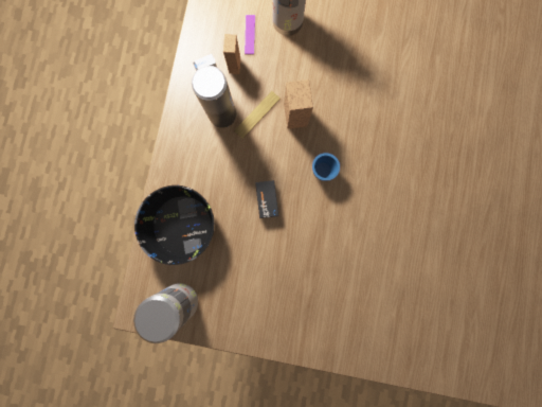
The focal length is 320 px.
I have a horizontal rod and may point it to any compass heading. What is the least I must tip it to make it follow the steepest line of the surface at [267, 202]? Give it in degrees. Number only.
0

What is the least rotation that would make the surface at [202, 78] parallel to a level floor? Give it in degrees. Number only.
0

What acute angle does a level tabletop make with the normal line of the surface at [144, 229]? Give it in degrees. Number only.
14

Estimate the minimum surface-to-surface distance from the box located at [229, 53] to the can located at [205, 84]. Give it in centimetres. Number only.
5.5

